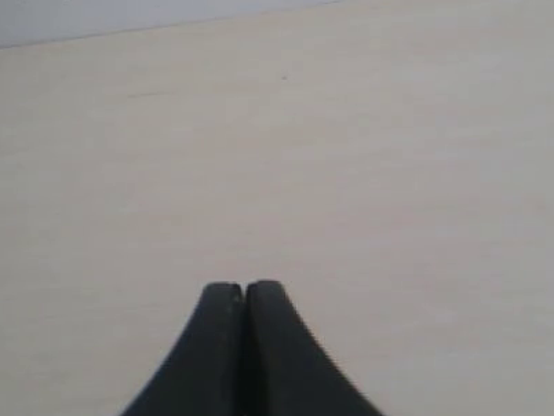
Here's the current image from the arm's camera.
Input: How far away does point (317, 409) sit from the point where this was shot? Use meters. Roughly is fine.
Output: 0.08 m.
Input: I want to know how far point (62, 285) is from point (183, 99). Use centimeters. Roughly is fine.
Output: 21 cm.
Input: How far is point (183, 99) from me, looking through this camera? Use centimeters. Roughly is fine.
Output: 53 cm.
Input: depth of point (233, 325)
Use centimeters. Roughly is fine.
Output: 10 cm.
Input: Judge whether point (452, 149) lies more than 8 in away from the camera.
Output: Yep.
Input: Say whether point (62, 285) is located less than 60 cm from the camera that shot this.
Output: Yep.
